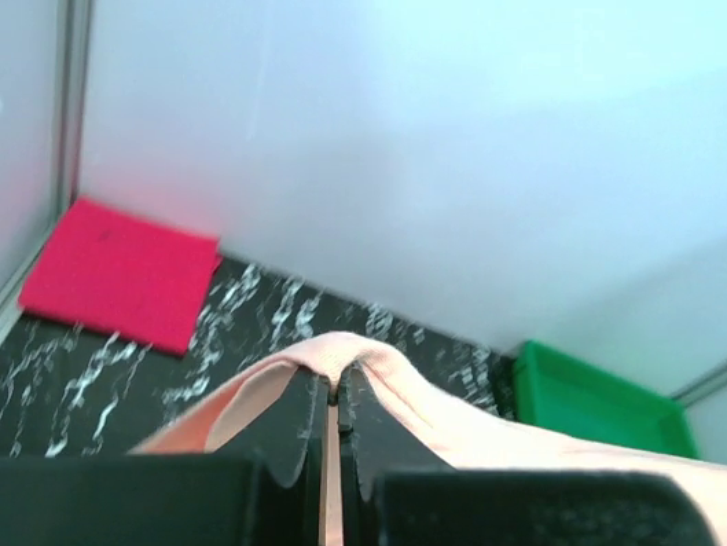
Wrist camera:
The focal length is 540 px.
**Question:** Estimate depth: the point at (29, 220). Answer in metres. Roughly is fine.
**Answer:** About 0.72 m

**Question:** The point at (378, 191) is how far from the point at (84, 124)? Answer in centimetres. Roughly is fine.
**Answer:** About 43 cm

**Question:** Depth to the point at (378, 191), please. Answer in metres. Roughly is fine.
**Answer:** About 0.80 m

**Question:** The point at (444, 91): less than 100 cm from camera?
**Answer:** Yes

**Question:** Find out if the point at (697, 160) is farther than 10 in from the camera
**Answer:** Yes

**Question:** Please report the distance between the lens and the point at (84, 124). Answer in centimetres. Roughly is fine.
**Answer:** About 74 cm

